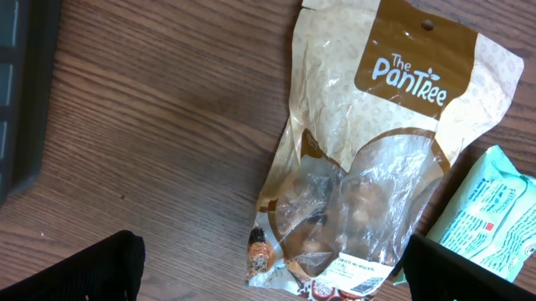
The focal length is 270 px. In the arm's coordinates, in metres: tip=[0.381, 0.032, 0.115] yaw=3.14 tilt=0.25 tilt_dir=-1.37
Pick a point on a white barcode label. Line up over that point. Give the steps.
White barcode label: pixel (356, 275)
Where the gripper would land: (275, 165)
Error right in the picture ≈ 0.058 m
Error up in the picture ≈ -0.070 m
Picture right, in the arm's axes = (cos(yaw), sin(yaw)) = (cos(3.14), sin(3.14)) = (-1.000, 0.002)
Picture up, in the arm's axes = (-sin(yaw), cos(yaw)) = (-0.002, -1.000)
Move = error right * picture right + error up * picture up = 0.058 * (-1.000, 0.002) + (-0.070) * (-0.002, -1.000) = (-0.058, 0.070) m
Target = tip + move = (0.381, 0.032) + (-0.058, 0.070) = (0.323, 0.102) m
Length of the move = sqrt((-0.058)^2 + 0.070^2) = 0.091 m
Lined up before the move (within 0.02 m)? 0.091 >= 0.02, so no
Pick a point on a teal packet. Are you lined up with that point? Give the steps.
Teal packet: pixel (484, 227)
Where the gripper would land: (275, 165)
Error right in the picture ≈ 0.148 m
Error up in the picture ≈ -0.037 m
Picture right, in the arm's axes = (cos(yaw), sin(yaw)) = (cos(3.14), sin(3.14)) = (-1.000, 0.002)
Picture up, in the arm's axes = (-sin(yaw), cos(yaw)) = (-0.002, -1.000)
Move = error right * picture right + error up * picture up = 0.148 * (-1.000, 0.002) + (-0.037) * (-0.002, -1.000) = (-0.148, 0.037) m
Target = tip + move = (0.381, 0.032) + (-0.148, 0.037) = (0.233, 0.069) m
Length of the move = sqrt((-0.148)^2 + 0.037^2) = 0.153 m
Lined up (within 0.02 m)? 0.153 >= 0.02, so no
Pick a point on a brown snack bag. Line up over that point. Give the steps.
Brown snack bag: pixel (404, 79)
Where the gripper would land: (275, 165)
Error right in the picture ≈ 0.076 m
Error up in the picture ≈ 0.061 m
Picture right, in the arm's axes = (cos(yaw), sin(yaw)) = (cos(3.14), sin(3.14)) = (-1.000, 0.002)
Picture up, in the arm's axes = (-sin(yaw), cos(yaw)) = (-0.002, -1.000)
Move = error right * picture right + error up * picture up = 0.076 * (-1.000, 0.002) + 0.061 * (-0.002, -1.000) = (-0.076, -0.061) m
Target = tip + move = (0.381, 0.032) + (-0.076, -0.061) = (0.305, -0.029) m
Length of the move = sqrt((-0.076)^2 + (-0.061)^2) = 0.097 m
Lined up before the move (within 0.02 m)? 0.097 >= 0.02, so no
